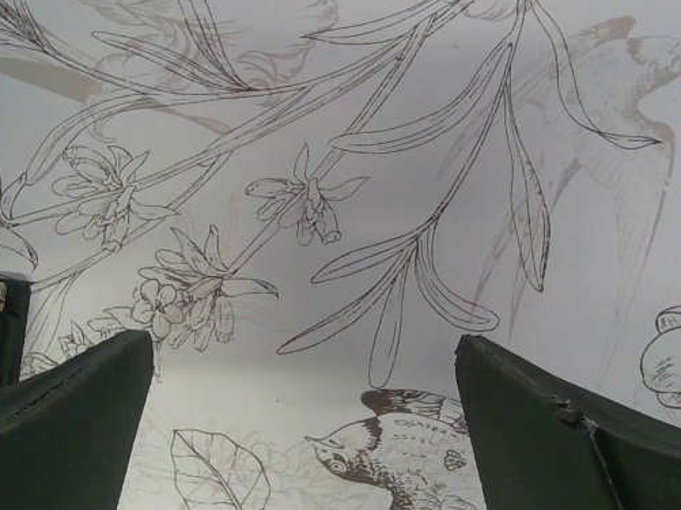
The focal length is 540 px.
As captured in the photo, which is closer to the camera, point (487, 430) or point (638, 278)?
point (487, 430)

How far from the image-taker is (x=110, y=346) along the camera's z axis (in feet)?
0.403

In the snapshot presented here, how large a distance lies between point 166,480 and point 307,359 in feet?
0.231

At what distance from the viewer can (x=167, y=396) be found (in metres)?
0.197

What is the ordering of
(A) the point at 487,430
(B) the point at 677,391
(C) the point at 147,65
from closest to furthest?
(A) the point at 487,430 < (B) the point at 677,391 < (C) the point at 147,65

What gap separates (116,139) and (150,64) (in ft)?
0.109

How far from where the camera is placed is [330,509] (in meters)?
0.191

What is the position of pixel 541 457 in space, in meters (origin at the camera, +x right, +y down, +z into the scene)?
(0.037, 0.037, 0.097)

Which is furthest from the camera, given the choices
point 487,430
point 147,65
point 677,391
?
point 147,65

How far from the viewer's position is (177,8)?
217mm

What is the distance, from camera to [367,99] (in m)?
0.211

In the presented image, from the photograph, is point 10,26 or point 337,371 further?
point 10,26

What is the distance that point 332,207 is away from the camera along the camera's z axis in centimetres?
20.5

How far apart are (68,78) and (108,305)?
0.311ft

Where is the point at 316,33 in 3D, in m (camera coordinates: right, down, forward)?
(-0.010, -0.087, 0.215)

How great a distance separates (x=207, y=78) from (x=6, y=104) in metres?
0.085

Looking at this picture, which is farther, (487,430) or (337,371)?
(337,371)

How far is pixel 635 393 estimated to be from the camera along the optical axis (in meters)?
0.195

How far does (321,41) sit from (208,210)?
8.0 centimetres

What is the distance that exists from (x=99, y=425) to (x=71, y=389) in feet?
0.055

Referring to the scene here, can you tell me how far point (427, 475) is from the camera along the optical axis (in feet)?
0.630

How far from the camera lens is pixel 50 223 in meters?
0.207

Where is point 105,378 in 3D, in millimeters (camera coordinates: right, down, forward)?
(-51, 27, 112)
